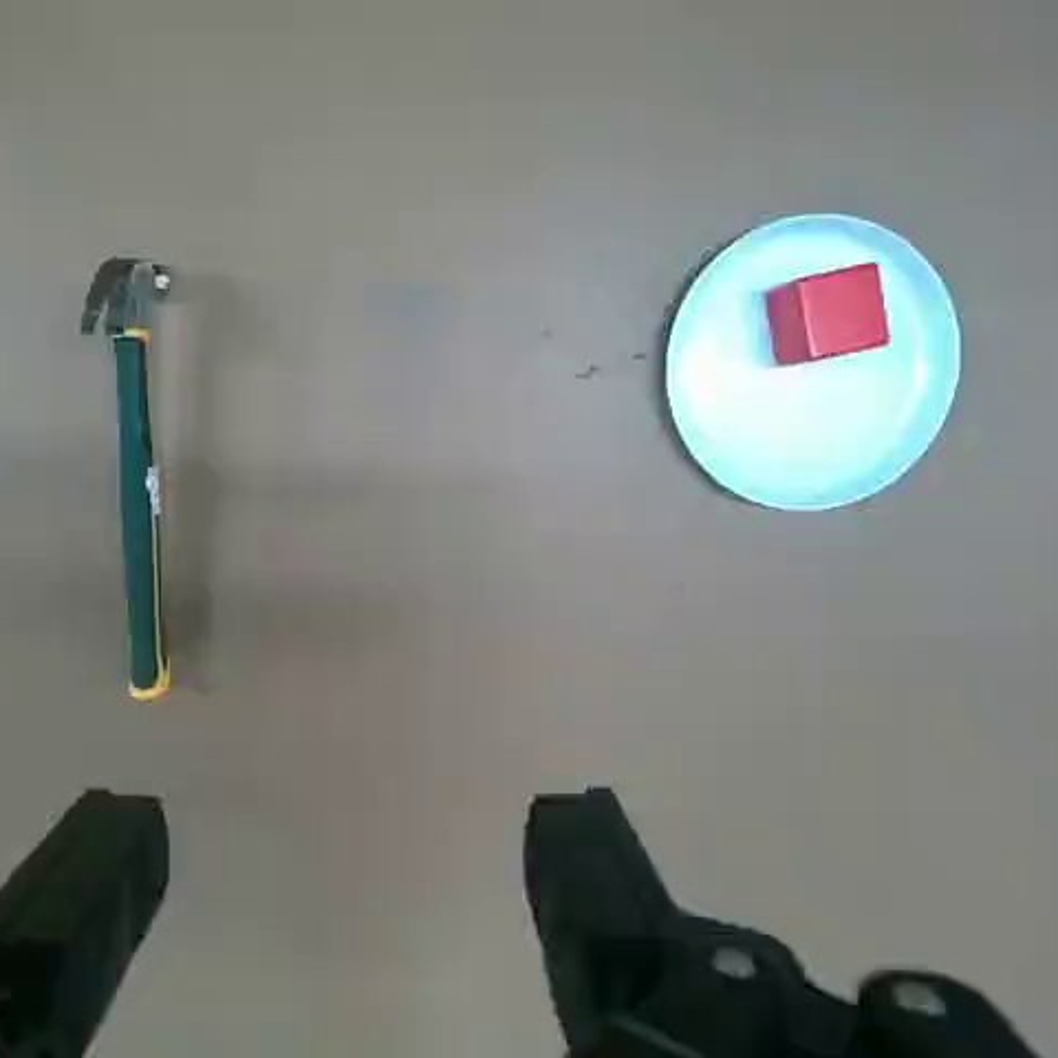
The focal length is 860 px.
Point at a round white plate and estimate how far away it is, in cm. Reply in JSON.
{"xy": [752, 430], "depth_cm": 55.3}
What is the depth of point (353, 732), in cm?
59.4
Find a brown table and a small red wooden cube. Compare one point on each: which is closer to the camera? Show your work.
Brown table: pixel (422, 642), depth ≈ 58.4 cm
Small red wooden cube: pixel (825, 314), depth ≈ 50.4 cm
Compare the depths: 50.4 < 58.4
Answer: small red wooden cube
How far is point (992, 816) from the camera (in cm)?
59.3
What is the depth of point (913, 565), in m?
0.57
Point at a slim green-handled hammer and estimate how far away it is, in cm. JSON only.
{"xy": [142, 508], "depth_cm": 52.3}
